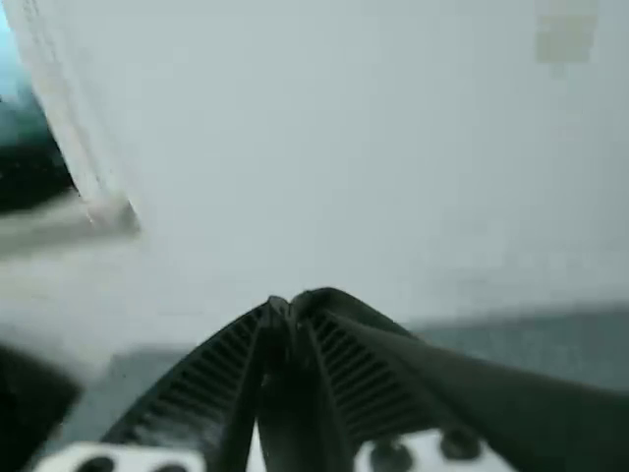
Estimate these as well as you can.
**Question:** Depth reading at point column 559, row 242?
a) 565 millimeters b) 267 millimeters c) 1192 millimeters
**Answer:** a

**Question:** Please report the distance between the lens and point column 65, row 307.
a) 1479 millimeters b) 696 millimeters
**Answer:** b

**Question:** From the camera, how far is point column 180, row 343?
a) 415 millimeters b) 693 millimeters
**Answer:** b

**Question:** Camera distance of point column 150, row 91?
a) 285 millimeters b) 527 millimeters
**Answer:** b

